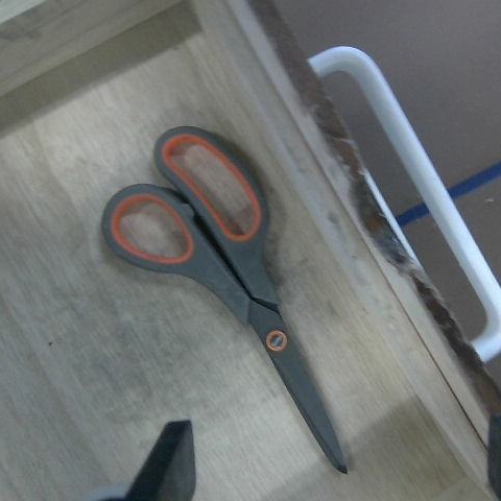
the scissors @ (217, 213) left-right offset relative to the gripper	Left: 5.6 centimeters.
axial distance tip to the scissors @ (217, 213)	9.6 centimeters.
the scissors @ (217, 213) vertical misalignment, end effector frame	Up: 6.8 centimeters.
